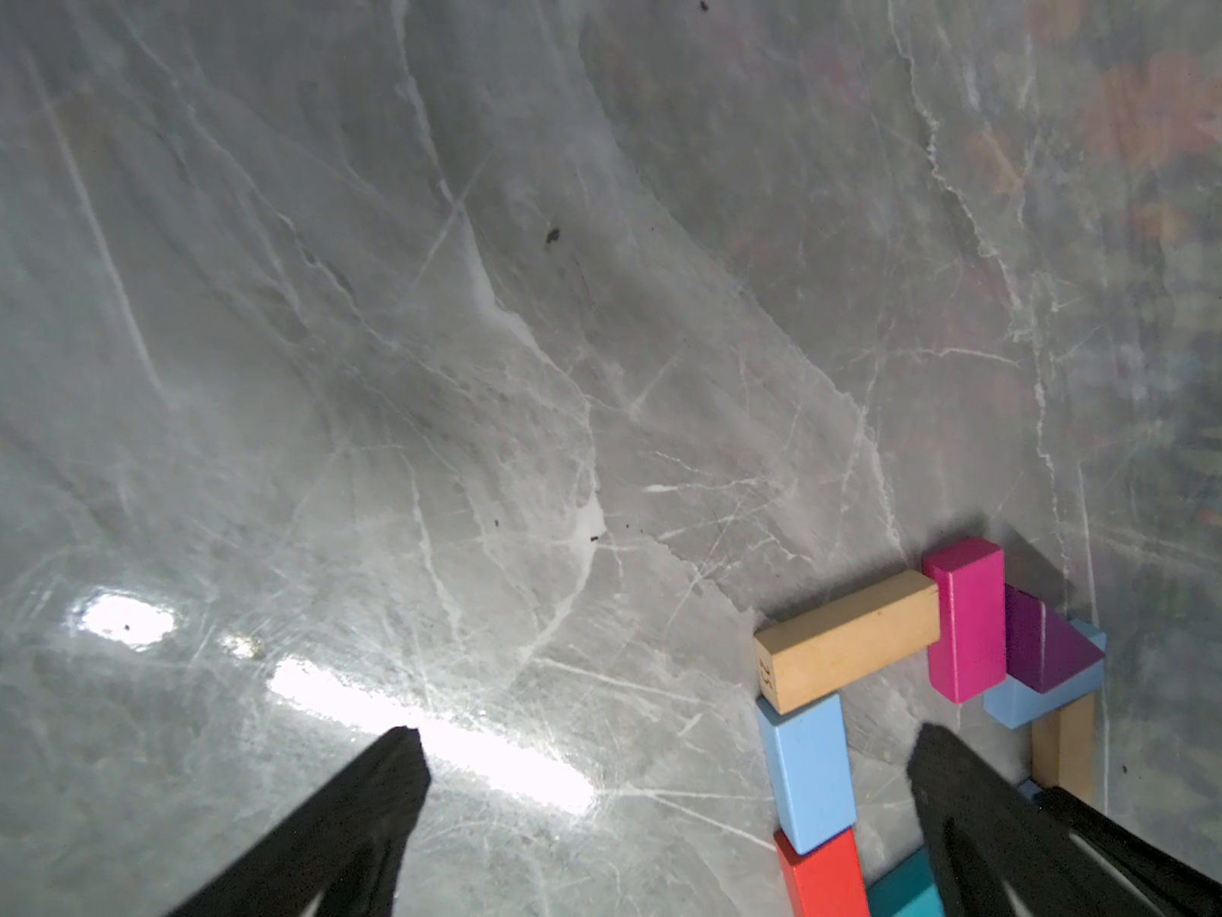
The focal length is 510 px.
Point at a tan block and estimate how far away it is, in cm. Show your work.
Pixel: (841, 641)
Endpoints: (759, 678), (938, 599)
Size in pixels = √((938 − 759)² + (678 − 599)²) = 196 px
True size ≈ 7.8 cm
Distance = focal length × true size ÷ size in pixels = 510 × 7.8 ÷ 196 = 20.3 cm
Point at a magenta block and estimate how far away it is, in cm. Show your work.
Pixel: (968, 568)
Endpoints: (961, 542), (972, 697)
Size in pixels = √((972 − 961)² + (697 − 542)²) = 155 px
True size ≈ 6.4 cm
Distance = focal length × true size ÷ size in pixels = 510 × 6.4 ÷ 155 = 21.1 cm
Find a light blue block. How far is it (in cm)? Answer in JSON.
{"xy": [805, 743], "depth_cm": 19.2}
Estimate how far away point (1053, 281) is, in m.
0.213
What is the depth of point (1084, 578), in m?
0.258
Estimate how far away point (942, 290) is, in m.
0.194
